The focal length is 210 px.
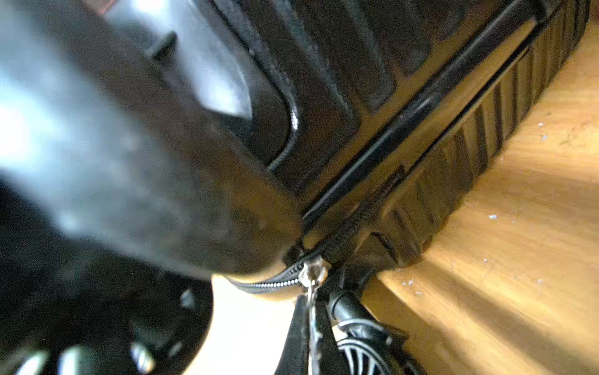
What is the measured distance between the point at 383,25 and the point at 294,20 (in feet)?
0.111

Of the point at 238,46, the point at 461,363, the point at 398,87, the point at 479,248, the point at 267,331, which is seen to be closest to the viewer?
the point at 238,46

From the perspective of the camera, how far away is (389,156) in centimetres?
9.3

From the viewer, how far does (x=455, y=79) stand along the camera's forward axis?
3.77 inches

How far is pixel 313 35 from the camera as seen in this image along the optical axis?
6.4 centimetres

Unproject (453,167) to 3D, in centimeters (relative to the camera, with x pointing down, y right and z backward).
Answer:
(-1.1, 9.9, -13.4)

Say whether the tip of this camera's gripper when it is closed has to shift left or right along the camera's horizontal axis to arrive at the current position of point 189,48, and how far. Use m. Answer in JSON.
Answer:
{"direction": "left", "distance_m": 0.033}

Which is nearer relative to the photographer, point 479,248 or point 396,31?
point 396,31

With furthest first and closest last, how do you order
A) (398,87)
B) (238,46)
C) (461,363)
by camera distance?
(461,363), (398,87), (238,46)

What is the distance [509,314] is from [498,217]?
6.0 centimetres

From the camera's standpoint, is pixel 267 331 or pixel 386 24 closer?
pixel 386 24

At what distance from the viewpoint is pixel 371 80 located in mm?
79

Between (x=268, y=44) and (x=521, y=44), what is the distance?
141 millimetres

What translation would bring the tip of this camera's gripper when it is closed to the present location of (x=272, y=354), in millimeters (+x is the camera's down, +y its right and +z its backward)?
(85, -24, -86)

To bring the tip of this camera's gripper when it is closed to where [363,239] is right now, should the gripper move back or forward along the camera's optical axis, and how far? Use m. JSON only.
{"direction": "forward", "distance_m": 0.021}

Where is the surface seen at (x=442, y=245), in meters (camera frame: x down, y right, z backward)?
(0.041, 0.107, -0.157)

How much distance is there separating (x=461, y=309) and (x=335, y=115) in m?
0.138

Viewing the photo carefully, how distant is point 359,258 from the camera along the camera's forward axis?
13.0cm

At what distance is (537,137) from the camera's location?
164 mm

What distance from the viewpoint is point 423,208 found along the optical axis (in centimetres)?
13.7

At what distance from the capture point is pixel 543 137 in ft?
0.528

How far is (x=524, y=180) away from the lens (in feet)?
0.498

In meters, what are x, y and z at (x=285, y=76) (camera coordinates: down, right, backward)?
(-0.032, -0.004, -0.066)

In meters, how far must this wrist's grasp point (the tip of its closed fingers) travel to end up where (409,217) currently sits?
0.085

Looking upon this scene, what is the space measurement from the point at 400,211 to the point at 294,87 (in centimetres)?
9.2

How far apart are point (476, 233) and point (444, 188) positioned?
4.2cm
